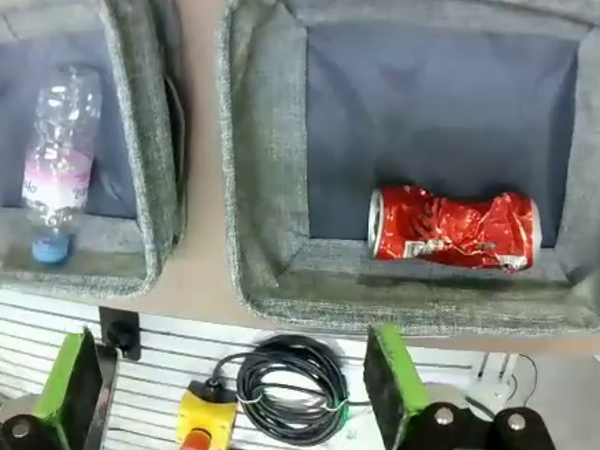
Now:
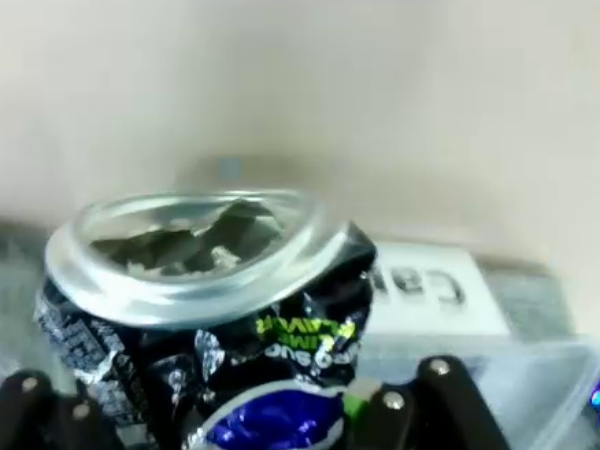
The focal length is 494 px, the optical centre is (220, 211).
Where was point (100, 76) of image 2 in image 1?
out of view
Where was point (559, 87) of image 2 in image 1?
out of view
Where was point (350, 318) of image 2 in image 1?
moved
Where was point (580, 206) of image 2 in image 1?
out of view
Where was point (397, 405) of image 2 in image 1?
on the gripper
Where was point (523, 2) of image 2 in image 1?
out of view
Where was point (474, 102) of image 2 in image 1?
out of view
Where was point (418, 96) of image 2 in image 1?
out of view
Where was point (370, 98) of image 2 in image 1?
out of view
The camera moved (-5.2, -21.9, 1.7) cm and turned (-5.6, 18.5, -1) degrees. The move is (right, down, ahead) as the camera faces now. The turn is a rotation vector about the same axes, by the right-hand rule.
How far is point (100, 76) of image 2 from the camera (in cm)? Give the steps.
In image 1: out of view, so can't triangulate
Depth: about 23.7 cm
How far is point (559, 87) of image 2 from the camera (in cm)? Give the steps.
In image 1: out of view, so can't triangulate
Depth: about 24.0 cm
